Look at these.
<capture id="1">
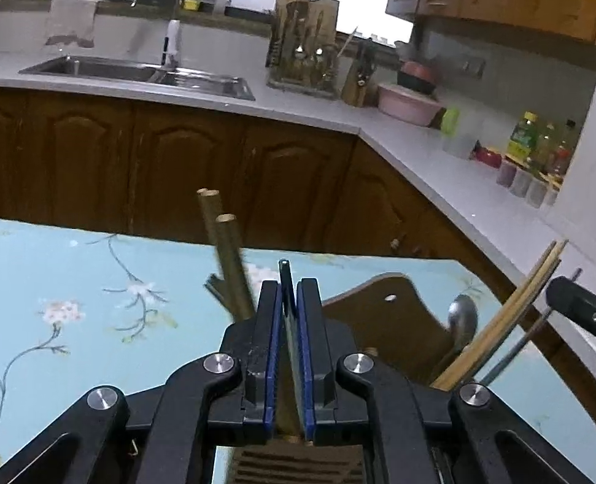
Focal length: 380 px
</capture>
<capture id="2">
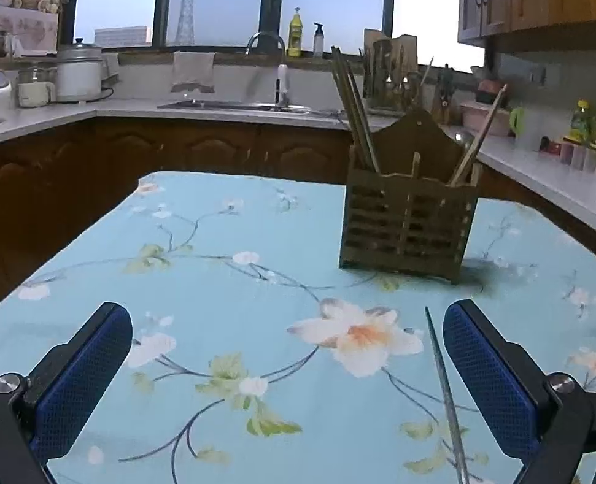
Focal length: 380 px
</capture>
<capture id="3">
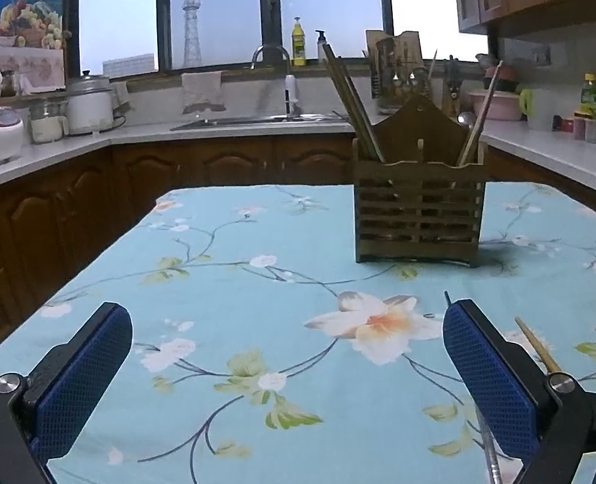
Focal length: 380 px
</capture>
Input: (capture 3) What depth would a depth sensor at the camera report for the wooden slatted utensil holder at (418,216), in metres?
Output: 0.393 m
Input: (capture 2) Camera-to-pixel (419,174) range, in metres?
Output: 0.429 m
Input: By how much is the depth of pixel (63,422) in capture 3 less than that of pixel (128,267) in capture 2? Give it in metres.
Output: 0.309 m
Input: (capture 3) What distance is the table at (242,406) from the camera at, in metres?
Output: 0.231 m
